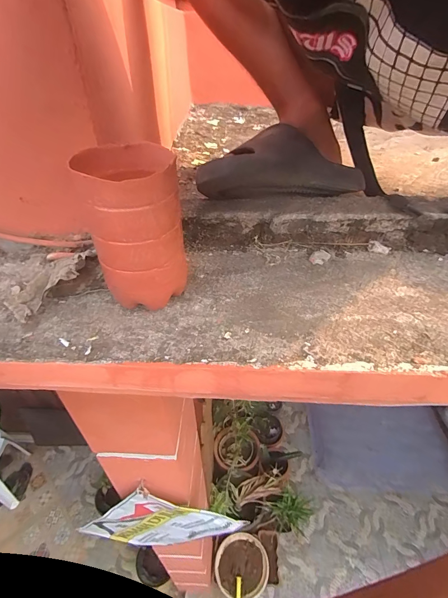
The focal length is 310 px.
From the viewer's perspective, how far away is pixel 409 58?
7.06 inches

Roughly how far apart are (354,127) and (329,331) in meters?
0.323

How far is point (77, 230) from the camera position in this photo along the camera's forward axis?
0.379 meters

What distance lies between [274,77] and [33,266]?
0.410 metres

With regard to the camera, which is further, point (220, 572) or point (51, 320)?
point (220, 572)

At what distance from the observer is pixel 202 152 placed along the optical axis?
71.8cm

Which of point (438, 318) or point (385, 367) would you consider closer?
point (385, 367)

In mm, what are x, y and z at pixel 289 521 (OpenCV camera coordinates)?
(434, 1468, 2070)

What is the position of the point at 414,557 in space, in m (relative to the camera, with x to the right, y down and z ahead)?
(1.264, 1.715, 2.087)

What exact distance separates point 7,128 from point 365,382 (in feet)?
1.387

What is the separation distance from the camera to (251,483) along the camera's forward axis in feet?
7.032

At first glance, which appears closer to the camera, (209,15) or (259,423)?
(209,15)

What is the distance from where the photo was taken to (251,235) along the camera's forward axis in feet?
1.368

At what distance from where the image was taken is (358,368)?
0.903 ft

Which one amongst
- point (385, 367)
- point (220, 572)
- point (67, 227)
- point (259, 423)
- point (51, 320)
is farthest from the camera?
point (259, 423)

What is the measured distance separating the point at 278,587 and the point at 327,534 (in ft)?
1.614

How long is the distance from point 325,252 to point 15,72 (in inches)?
14.78

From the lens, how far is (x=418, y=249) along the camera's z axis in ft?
1.355

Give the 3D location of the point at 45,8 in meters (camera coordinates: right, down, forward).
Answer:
(-0.145, -0.236, 0.256)

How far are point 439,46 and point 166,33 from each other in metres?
0.970

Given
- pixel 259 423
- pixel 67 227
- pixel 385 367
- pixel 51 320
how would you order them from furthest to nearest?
1. pixel 259 423
2. pixel 67 227
3. pixel 51 320
4. pixel 385 367

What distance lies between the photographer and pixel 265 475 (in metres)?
2.192

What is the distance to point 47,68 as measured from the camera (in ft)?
0.935
